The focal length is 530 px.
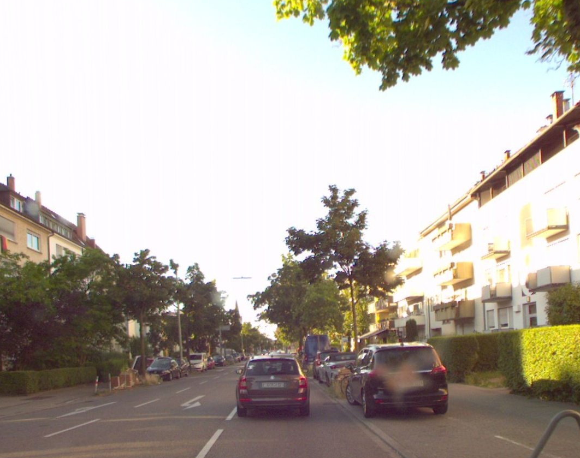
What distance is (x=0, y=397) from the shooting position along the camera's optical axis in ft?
70.9

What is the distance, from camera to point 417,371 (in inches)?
429

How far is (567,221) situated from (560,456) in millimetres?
22518

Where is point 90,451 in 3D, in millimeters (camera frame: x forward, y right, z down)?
(7606, -3098, 3370)

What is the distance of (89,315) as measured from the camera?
25.3 meters

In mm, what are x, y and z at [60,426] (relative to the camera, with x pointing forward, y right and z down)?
(11167, -5198, 4354)

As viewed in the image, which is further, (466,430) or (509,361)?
(509,361)

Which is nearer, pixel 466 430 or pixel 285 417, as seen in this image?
pixel 466 430

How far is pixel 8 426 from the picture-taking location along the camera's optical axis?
477 inches

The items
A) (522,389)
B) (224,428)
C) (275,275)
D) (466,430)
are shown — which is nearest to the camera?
(466,430)

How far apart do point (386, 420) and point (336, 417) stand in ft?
4.12

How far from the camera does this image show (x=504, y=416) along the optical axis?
33.8 feet

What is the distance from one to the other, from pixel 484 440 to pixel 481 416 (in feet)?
9.75

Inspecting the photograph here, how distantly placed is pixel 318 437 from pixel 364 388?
7.88 ft

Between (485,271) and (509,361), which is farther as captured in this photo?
(485,271)

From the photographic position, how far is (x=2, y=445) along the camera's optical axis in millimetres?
8630

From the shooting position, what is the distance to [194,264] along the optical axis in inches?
1907

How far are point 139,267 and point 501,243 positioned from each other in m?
21.8

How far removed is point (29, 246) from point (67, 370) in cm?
1677

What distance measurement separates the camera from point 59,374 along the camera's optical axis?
2577cm

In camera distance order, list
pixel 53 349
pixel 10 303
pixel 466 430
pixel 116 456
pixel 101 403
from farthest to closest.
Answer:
pixel 53 349
pixel 10 303
pixel 101 403
pixel 466 430
pixel 116 456

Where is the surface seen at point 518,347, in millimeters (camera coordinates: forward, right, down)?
(13800, 6007, 3083)

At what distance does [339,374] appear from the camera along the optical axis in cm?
1853
